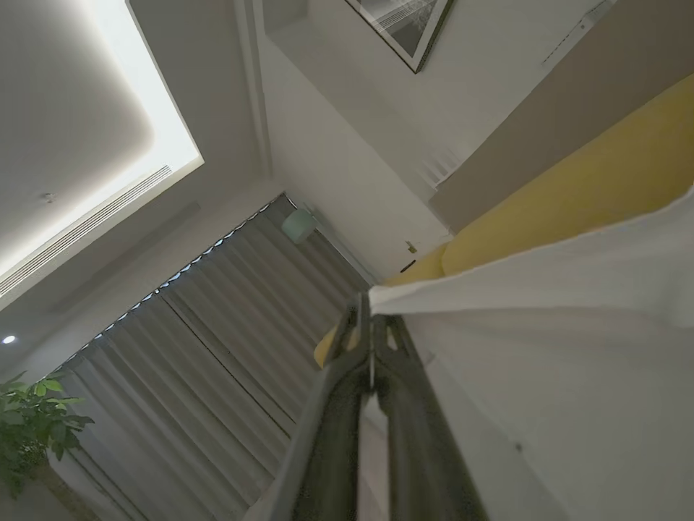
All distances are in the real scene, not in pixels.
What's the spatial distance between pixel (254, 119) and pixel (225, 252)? My estimate is 1305 mm.
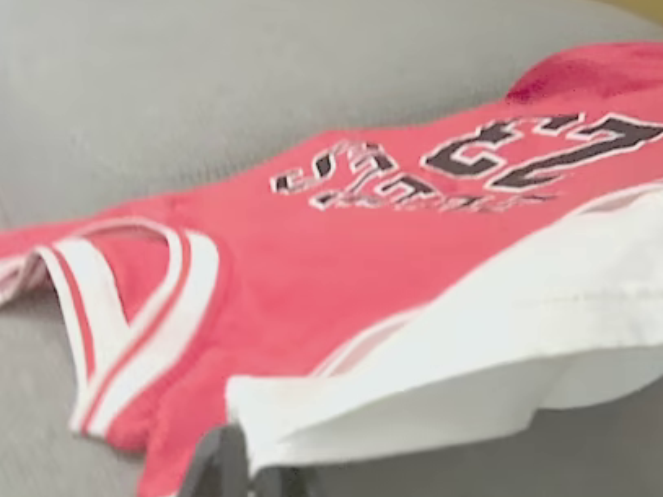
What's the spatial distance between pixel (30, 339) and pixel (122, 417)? My estimate is 88 mm.
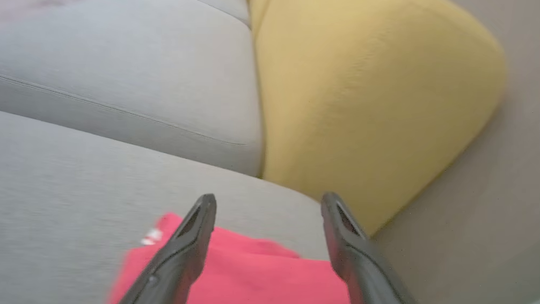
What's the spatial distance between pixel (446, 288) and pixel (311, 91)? My estimate is 423 mm.
